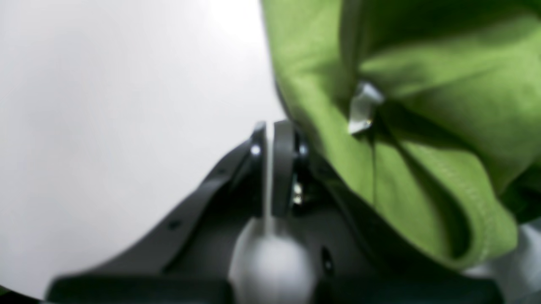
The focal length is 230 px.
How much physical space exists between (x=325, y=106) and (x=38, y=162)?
16.1cm

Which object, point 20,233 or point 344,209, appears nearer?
point 344,209

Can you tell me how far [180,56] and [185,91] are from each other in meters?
0.018

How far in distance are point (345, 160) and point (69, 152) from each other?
0.492ft

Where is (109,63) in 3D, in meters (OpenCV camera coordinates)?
(-0.088, -0.049, 0.122)

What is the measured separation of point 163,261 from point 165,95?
9.8 centimetres

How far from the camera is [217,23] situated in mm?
120

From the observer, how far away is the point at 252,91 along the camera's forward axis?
0.411ft

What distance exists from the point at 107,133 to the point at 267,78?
9.3 centimetres

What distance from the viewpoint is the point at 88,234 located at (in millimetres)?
131

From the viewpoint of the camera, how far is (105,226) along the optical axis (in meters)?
0.131

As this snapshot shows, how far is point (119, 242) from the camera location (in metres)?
0.132

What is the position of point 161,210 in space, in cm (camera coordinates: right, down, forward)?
(-6.4, 3.1, 13.0)

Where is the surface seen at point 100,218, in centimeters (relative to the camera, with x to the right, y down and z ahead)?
(-10.0, 3.7, 13.0)

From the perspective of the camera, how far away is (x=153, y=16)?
0.119 meters

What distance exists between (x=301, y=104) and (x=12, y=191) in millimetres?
171

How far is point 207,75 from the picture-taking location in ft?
0.404

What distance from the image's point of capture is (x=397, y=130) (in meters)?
0.115

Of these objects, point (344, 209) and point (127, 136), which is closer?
point (344, 209)

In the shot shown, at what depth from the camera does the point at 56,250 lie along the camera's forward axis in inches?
5.22

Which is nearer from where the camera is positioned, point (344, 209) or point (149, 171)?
point (344, 209)
